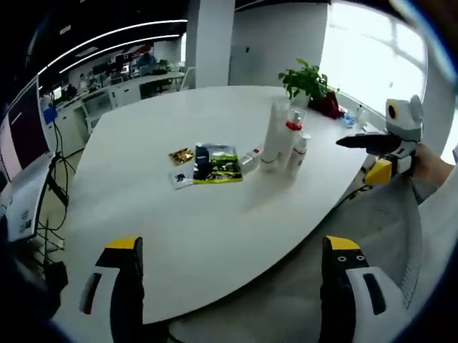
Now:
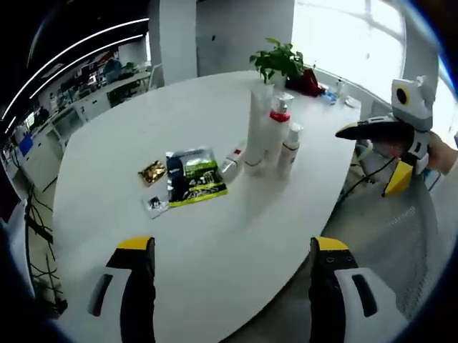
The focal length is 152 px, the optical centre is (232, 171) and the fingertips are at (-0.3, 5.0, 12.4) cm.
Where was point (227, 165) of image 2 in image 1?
[247, 159]
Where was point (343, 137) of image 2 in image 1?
[342, 145]
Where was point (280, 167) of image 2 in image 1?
[289, 168]
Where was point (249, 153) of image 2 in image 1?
[265, 153]
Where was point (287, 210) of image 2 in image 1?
[290, 202]
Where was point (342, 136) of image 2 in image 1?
[341, 143]
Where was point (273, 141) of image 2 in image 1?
[286, 145]
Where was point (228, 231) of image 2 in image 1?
[239, 209]
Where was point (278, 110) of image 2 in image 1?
[292, 120]
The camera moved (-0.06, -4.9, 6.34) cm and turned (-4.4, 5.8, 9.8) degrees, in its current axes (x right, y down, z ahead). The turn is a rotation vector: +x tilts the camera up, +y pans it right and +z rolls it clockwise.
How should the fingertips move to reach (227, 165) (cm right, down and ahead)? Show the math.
Same point in image 1: (247, 159)
Lens distortion: small
With the camera's turn undone = (247, 159) rotated by (4.4, -5.8, -9.8) degrees = (228, 146)
Disparity in y = 146 - 165 = -19 px
Pixels from centre = 146 - 171 = -25 px
Depth = (focal length * move down - pixels from centre * move ahead) / disparity = (152 * (-4.9) - (-25) * 6.34) / (-19) = (-744.8 - (-158.5)) / (-19) = -586.3 / (-19) = 30.9 cm
Right of the camera = (x - centre x) * depth / focal length = (227 - 232) * 30.9 / 152 = -1.0 cm
Down from the camera = (y - centre y) * depth / focal length = (165 - 171) * 30.9 / 152 = -1.2 cm
From the fingertips = (right, down, depth) - fingertips = (-1.0, -1.2, 30.9) - (-0.3, 5.0, 12.4) = (-0.7, -6.2, 18.5) cm
If I closed now, would that point be between the fingertips? no
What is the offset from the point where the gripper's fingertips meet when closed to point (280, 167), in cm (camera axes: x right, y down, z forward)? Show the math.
Same point in image 1: (289, 168)
Lens distortion: small
With the camera's turn undone = (289, 168) rotated by (4.4, -5.8, -9.8) degrees = (270, 148)
Disparity in y = 148 - 167 = -19 px
Pixels from centre = 148 - 171 = -23 px
Depth = (focal length * move down - pixels from centre * move ahead) / disparity = (152 * (-4.9) - (-23) * 6.34) / (-19) = (-744.8 - (-145.82)) / (-19) = -598.98 / (-19) = 31.5 cm
Right of the camera ~ 10.2 cm
Down from the camera ~ -0.9 cm
From the fingertips = (right, down, depth) - fingertips = (10.2, -0.9, 31.5) - (-0.3, 5.0, 12.4) = (10.5, -5.9, 19.1) cm
If I closed now, would that point be between the fingertips? no
